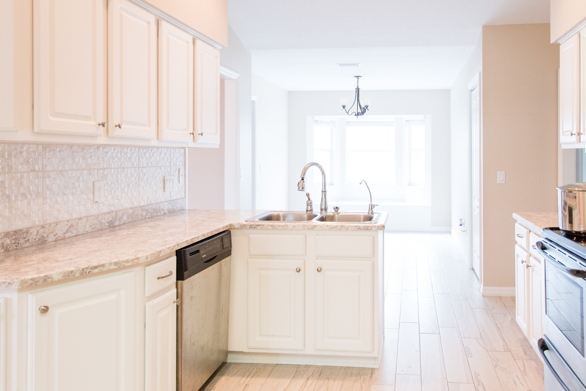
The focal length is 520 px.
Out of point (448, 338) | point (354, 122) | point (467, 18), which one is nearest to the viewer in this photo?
point (448, 338)

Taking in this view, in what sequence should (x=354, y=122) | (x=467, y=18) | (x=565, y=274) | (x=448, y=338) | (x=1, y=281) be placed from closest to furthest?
(x=1, y=281) → (x=565, y=274) → (x=448, y=338) → (x=467, y=18) → (x=354, y=122)

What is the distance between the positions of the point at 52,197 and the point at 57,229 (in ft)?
0.49

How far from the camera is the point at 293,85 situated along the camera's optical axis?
862cm

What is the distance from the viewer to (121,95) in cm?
231

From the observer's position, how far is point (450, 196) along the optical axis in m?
8.79

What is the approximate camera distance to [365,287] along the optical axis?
289 centimetres

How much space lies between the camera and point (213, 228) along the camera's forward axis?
275 centimetres

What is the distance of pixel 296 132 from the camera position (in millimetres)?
9434

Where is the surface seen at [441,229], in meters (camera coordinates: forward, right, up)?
(9.00, 2.57, -0.58)

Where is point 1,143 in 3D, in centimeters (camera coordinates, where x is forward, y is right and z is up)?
(202, -115, 20)

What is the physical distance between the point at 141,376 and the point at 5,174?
967 millimetres

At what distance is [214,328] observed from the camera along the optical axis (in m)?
2.76

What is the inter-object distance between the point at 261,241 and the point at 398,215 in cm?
652

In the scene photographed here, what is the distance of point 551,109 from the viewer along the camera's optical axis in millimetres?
4553

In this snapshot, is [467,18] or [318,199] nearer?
[467,18]

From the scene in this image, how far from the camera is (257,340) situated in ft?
9.88

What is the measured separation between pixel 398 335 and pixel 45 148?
256cm

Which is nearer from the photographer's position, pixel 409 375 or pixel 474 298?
pixel 409 375

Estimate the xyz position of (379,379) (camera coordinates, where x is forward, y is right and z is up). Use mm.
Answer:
(2873, 479, -1016)

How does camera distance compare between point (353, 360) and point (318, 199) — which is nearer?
point (353, 360)

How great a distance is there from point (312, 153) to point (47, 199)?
749 cm

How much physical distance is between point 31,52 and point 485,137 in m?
3.90
